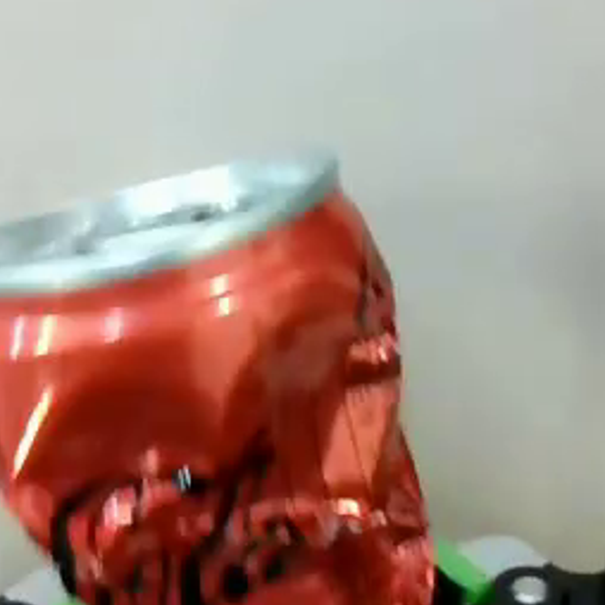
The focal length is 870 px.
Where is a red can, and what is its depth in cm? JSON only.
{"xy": [175, 346], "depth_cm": 9.9}
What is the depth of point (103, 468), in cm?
10.1
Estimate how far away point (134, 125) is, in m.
0.170
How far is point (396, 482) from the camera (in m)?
0.110
